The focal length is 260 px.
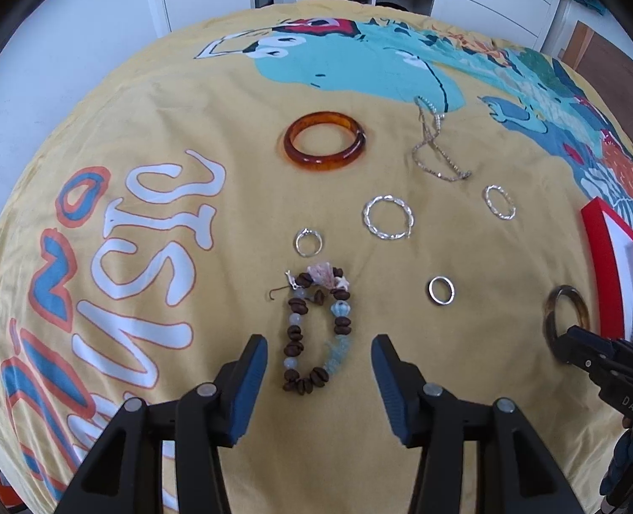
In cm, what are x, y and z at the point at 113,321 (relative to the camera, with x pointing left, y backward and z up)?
(14.2, -13.6, -4.2)

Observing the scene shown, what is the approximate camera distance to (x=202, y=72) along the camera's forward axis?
29.5 cm

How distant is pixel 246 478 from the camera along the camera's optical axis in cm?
10.4

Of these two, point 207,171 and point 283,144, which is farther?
point 283,144

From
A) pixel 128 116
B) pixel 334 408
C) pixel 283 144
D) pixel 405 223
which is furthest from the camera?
pixel 128 116

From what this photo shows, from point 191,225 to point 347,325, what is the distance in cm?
13.0

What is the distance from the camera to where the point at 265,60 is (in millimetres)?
309

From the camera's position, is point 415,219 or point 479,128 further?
point 479,128

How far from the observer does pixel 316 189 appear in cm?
20.1

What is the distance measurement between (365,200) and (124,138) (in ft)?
0.955

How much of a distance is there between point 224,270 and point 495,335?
0.198m

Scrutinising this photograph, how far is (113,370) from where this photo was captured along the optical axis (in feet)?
0.397

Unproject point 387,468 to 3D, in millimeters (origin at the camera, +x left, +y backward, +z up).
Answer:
(-42, -113, -126)

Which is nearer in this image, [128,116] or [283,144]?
[283,144]

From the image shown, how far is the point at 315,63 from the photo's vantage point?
0.305 meters

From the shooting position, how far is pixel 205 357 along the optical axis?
0.442 ft

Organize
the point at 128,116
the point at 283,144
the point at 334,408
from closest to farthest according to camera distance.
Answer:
the point at 334,408 → the point at 283,144 → the point at 128,116

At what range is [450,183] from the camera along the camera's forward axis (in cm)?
20.8

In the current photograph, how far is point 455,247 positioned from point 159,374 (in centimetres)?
22.5

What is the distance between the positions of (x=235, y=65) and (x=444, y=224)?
368 millimetres

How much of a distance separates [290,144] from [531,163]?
0.302 metres

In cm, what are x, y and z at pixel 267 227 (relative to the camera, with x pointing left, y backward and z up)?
(3.5, -18.2, 2.1)

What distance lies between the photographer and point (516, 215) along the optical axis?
0.651 ft
